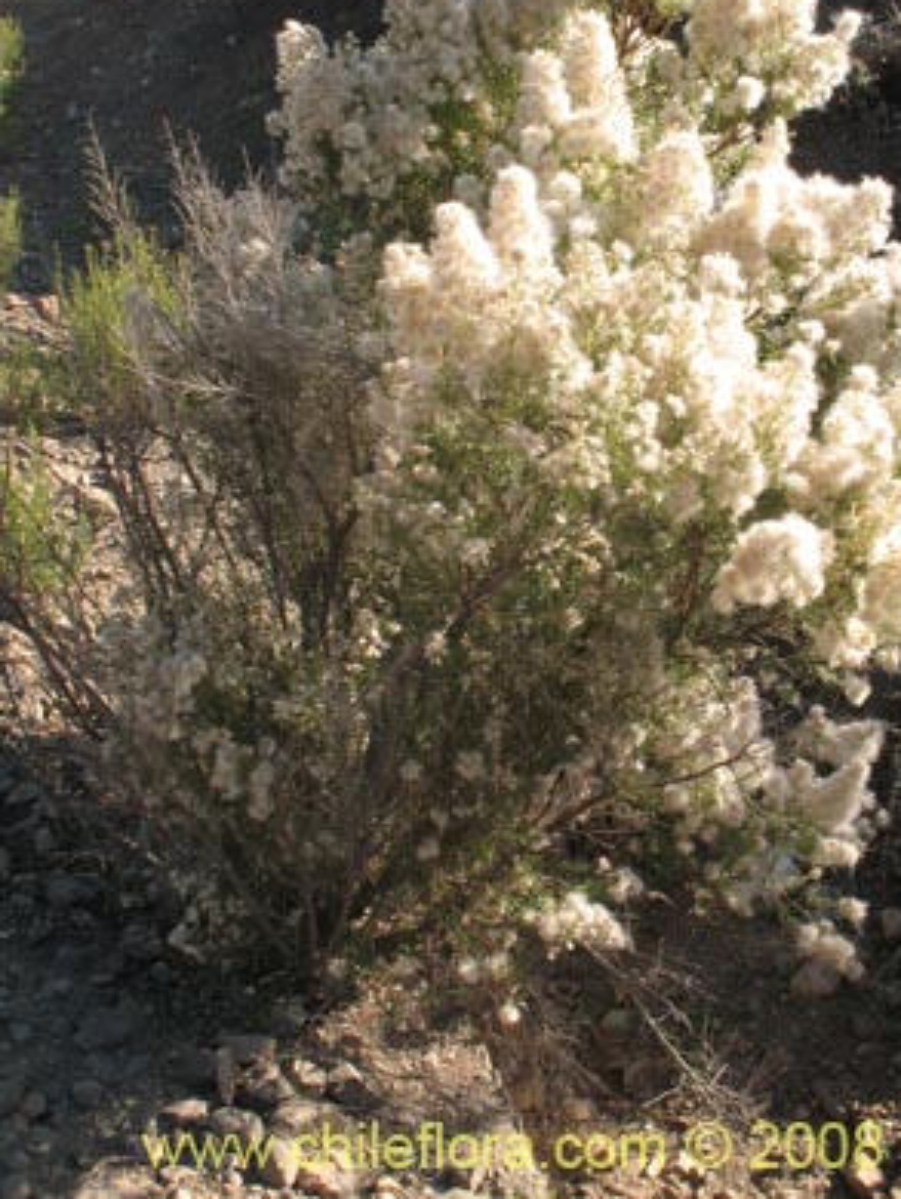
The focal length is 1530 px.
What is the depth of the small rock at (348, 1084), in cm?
309.2
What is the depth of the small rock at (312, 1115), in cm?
292.0
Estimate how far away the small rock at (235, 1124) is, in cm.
283.2
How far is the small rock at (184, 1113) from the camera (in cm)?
282.6
